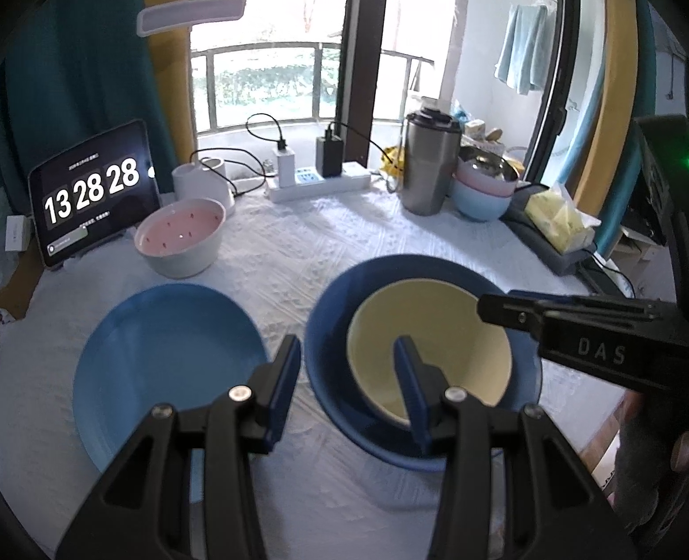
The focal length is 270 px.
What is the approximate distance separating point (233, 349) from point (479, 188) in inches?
15.38

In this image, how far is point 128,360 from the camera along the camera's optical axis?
18.8 centimetres

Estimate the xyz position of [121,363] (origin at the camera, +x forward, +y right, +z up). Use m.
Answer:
(0.183, -0.210, -0.080)

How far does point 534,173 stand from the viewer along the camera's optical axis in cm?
86.9

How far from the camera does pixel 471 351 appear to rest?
0.193 metres

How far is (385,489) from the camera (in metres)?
0.157

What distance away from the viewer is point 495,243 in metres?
0.384

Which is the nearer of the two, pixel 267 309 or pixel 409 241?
pixel 267 309

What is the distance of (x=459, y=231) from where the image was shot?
402 millimetres

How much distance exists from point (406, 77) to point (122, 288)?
236.1 cm

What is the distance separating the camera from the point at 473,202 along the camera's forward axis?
0.386 metres

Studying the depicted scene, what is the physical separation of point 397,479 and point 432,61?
2.547 metres

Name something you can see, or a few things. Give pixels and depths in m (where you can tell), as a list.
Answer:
- light blue plate [170, 357]: 0.204 m
- power strip [320, 180]: 0.437 m
- dark blue plate [325, 340]: 0.181 m
- pale yellow bowl [435, 335]: 0.215 m
- tablet clock [90, 193]

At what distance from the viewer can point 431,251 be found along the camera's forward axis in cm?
36.0

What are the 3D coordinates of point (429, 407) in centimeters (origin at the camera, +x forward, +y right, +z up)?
(7.3, 2.6, -3.9)

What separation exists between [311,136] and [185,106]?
1483 mm

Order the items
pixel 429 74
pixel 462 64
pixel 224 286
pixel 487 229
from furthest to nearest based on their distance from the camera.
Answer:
pixel 429 74 → pixel 462 64 → pixel 487 229 → pixel 224 286

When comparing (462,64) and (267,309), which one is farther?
(462,64)
